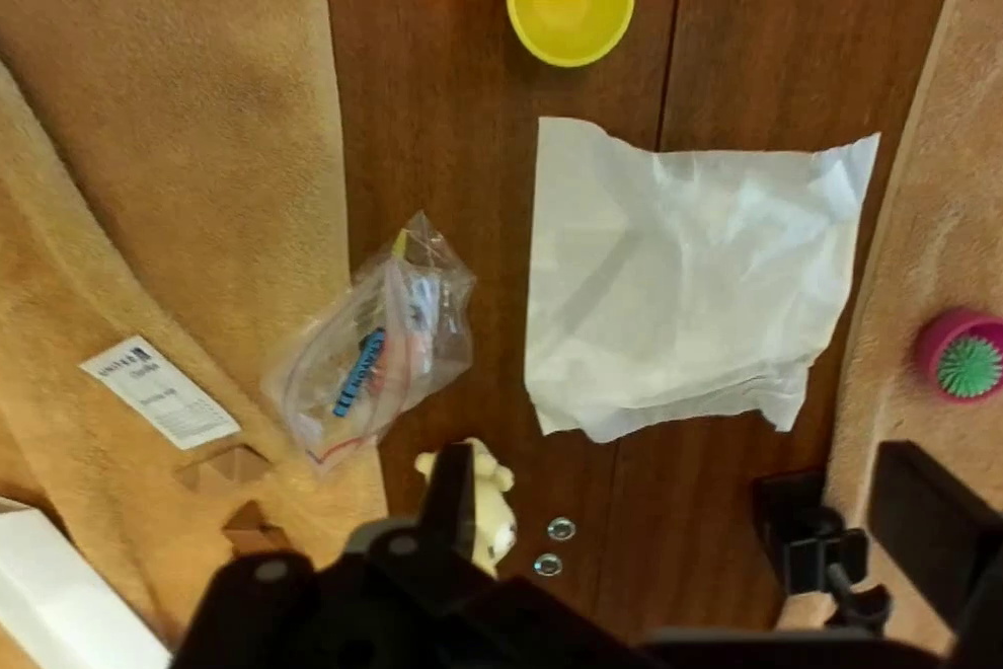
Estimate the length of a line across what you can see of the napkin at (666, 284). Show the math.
Actual span ≈ 19.4 cm
Opposite edges: (529, 277), (848, 295)
Span in pixels = sqrt((848 - 529)^2 + (295 - 277)^2) = 320 px
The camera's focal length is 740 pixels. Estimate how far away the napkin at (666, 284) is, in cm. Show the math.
Distance = focal length * actual span / span in pixels = 740 * 19.4 / 320 = 44.9 cm
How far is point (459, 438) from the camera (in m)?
0.51
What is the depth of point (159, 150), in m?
0.40
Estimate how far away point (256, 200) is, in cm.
41.1
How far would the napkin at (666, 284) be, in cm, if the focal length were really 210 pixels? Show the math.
Distance = focal length * actual span / span in pixels = 210 * 19.4 / 320 = 12.7 cm
